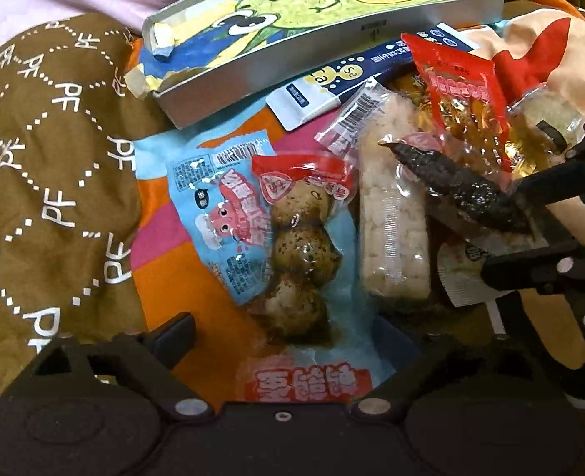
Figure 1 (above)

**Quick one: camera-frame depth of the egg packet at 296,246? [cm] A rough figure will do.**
14

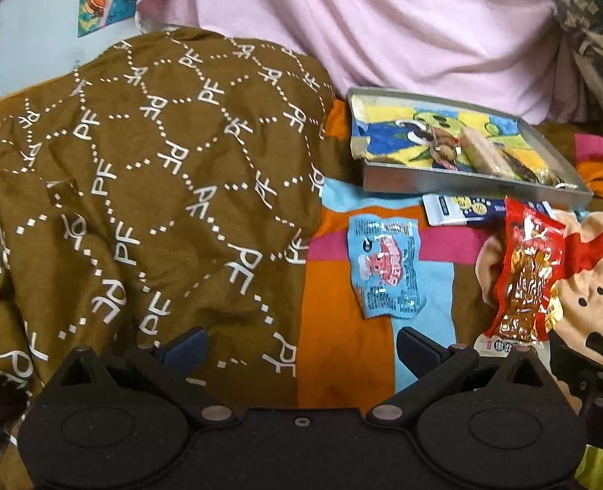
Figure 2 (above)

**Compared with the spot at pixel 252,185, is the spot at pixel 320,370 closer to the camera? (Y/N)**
Y

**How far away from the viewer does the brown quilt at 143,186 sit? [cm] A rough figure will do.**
23

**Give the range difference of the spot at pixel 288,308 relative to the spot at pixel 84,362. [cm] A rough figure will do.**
14

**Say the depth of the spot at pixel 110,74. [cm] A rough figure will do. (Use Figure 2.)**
25

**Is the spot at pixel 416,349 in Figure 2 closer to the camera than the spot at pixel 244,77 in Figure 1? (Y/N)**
Y

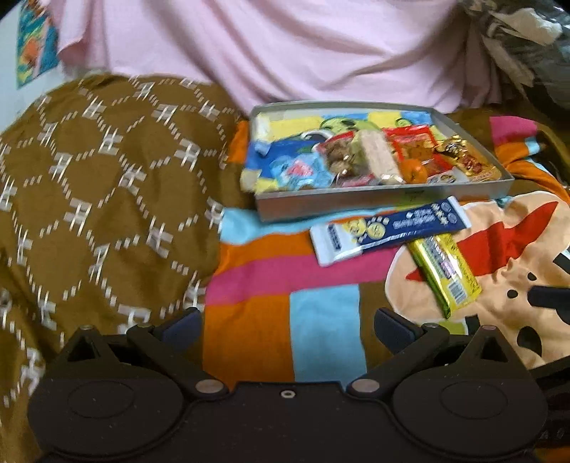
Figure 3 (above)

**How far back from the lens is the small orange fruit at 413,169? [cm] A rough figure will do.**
27

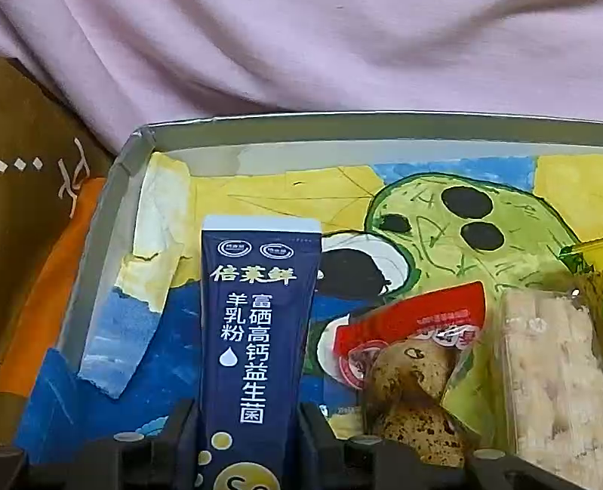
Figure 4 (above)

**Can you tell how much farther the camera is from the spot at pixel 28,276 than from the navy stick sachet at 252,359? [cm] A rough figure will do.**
6

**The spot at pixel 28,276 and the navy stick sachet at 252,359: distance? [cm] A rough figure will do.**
12

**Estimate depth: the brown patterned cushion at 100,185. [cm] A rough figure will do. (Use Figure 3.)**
23

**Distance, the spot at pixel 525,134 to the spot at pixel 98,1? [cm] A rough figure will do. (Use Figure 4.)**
23

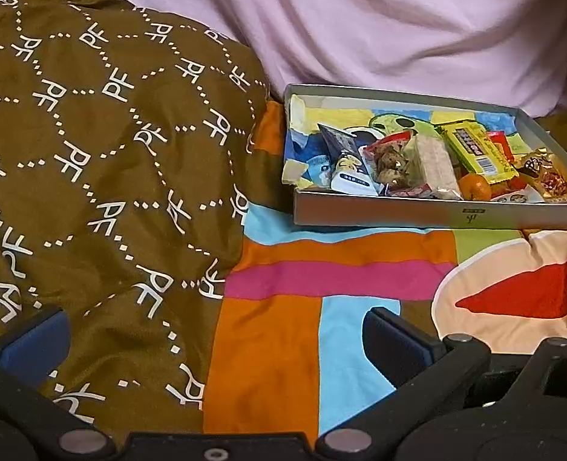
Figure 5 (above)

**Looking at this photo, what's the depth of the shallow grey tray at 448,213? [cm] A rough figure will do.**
40

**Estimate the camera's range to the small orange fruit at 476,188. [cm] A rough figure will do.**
40

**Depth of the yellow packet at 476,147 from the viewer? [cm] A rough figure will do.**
47

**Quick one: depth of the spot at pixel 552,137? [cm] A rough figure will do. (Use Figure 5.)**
53

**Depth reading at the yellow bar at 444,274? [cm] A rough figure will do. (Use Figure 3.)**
23

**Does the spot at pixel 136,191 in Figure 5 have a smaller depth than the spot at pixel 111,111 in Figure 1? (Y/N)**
N

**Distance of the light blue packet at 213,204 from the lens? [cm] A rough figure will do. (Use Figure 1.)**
16

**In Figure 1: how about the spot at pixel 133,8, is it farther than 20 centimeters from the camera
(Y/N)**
Y

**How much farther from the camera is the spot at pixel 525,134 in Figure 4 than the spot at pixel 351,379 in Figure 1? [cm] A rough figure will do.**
15

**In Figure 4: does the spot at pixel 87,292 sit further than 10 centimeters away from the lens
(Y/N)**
Y

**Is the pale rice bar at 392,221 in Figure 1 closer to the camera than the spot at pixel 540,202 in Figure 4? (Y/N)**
Y

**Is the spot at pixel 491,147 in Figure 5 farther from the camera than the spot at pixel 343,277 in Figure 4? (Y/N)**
Y

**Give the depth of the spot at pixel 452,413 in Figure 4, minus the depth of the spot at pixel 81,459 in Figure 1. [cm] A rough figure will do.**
13

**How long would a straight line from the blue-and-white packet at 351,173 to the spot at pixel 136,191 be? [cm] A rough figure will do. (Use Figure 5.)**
19

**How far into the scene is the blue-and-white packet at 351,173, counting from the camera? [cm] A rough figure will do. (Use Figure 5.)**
40

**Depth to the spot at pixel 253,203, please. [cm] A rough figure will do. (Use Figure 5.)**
42

